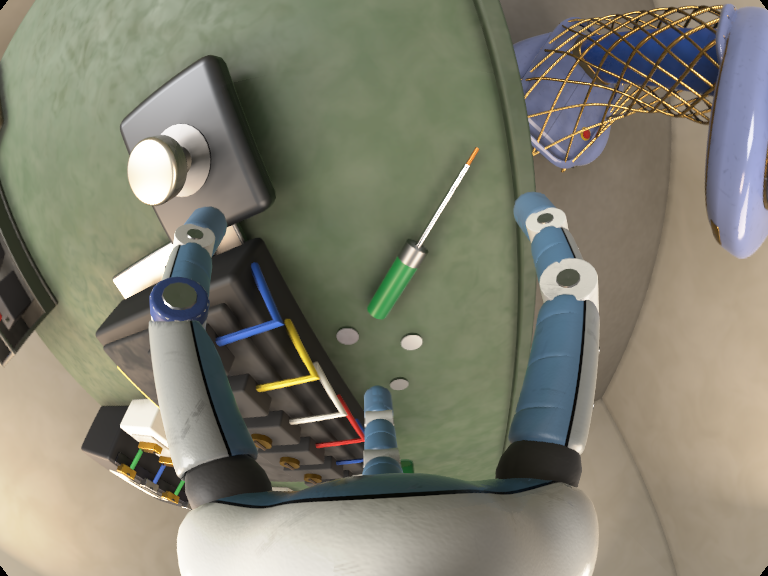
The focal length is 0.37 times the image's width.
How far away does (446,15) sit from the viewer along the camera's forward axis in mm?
175

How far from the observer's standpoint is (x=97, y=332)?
9.95 inches

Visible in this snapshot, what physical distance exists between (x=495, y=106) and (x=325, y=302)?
29.6cm

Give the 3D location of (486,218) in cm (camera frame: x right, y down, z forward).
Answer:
(11.5, -7.8, 29.9)

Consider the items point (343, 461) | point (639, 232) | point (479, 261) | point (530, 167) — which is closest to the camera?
point (530, 167)

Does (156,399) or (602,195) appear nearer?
(156,399)

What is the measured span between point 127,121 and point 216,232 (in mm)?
229

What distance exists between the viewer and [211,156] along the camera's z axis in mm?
194

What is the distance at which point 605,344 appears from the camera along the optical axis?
5.574ft

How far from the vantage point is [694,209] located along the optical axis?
0.85m

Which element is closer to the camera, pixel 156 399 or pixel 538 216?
pixel 538 216

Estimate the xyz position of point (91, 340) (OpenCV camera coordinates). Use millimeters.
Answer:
(-631, 113, 376)

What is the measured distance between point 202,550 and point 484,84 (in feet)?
1.08

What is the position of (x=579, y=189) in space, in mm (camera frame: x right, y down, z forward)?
(898, -452, 1044)

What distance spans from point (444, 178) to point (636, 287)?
6.584ft

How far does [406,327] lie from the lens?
38.2cm

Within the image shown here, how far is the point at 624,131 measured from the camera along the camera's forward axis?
0.86m

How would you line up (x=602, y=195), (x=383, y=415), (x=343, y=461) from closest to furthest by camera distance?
(x=383, y=415) → (x=343, y=461) → (x=602, y=195)

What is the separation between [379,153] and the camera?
0.26m

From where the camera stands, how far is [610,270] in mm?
1311

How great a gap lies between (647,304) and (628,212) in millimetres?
870

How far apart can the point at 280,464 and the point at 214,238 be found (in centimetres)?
38.3

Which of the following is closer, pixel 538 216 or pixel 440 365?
pixel 538 216
